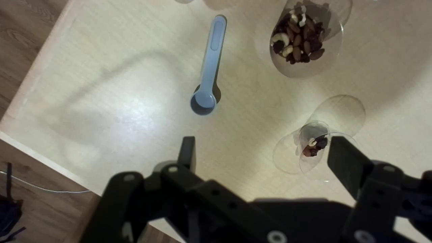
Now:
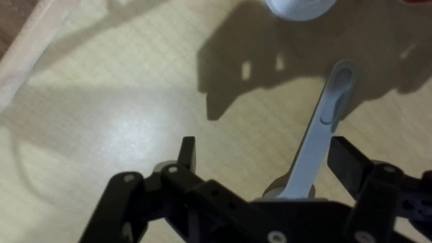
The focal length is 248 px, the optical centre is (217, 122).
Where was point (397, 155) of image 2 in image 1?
[259, 68]
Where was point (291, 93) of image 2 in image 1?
[196, 36]
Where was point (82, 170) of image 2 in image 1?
[96, 86]
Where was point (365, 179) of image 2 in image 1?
on the gripper
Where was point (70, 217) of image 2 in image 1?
[91, 116]
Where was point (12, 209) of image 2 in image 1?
[61, 112]
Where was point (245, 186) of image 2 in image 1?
[182, 91]
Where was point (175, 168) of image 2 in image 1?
on the gripper
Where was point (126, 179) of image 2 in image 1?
on the gripper
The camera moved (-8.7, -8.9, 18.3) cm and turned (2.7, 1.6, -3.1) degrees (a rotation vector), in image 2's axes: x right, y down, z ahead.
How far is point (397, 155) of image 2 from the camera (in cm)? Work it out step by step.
In image 1: (259, 68)
Lens distortion: small
Corrected for the turn = (259, 68) rotated by (-2.7, -1.6, 3.1) degrees = (254, 82)
Disparity in x = 254 − 397 = -143 px
Pixels from centre = 254 − 217 = 37 px
Depth = (focal length × move right − pixels from centre × move ahead) ÷ disparity = (248 × (-8.7) − 37 × 18.3) ÷ (-143) = (-2157.6 − 677.1) ÷ (-143) = -2834.7 ÷ (-143) = 19.8 cm
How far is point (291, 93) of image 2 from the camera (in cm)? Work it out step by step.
In image 1: (196, 36)
Lens distortion: small
Corrected for the turn = (196, 36) rotated by (-2.7, -1.6, 3.1) degrees = (194, 48)
Disparity in x = 194 − 291 = -97 px
Pixels from centre = 194 − 217 = -23 px
Depth = (focal length × move right − pixels from centre × move ahead) ÷ disparity = (248 × (-8.7) − (-23) × 18.3) ÷ (-97) = (-2157.6 − (-420.9)) ÷ (-97) = -1736.7 ÷ (-97) = 17.9 cm
